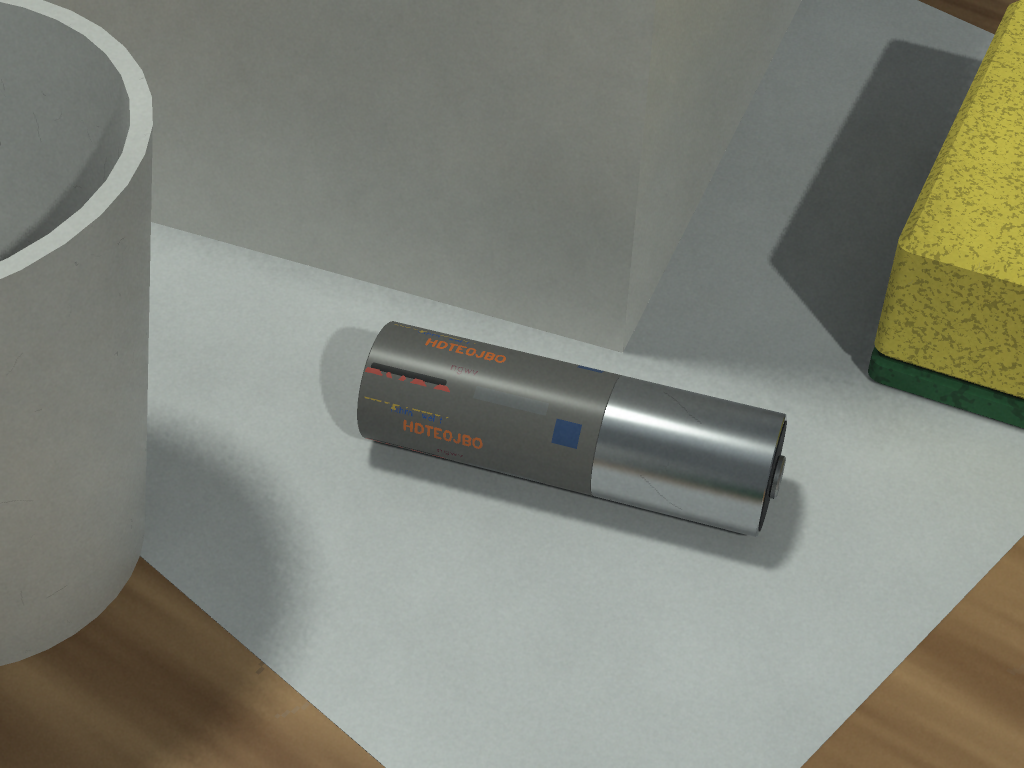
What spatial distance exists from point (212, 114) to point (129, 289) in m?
0.09

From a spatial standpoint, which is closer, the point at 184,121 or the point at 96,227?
the point at 96,227

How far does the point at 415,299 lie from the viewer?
0.32m

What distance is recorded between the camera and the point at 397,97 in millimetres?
293

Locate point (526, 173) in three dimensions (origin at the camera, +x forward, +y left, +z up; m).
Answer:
(0.294, -0.003, 0.037)

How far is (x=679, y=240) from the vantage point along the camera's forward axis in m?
0.34

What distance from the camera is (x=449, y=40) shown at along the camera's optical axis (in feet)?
0.92

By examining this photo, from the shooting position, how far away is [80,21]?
0.790 feet

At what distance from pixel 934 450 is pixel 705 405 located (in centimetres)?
5.0

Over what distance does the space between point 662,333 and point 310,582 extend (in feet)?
0.29

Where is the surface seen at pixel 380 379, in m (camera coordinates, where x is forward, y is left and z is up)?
(0.281, 0.022, 0.001)

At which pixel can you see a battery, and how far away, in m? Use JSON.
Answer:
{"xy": [573, 427], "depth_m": 0.274}

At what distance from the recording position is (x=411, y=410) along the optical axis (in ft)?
0.92

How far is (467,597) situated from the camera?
271 millimetres

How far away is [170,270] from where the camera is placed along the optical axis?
327mm

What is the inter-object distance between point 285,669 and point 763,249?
13.5 cm

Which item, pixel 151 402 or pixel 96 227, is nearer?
pixel 96 227

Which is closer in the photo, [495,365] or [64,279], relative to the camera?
[64,279]
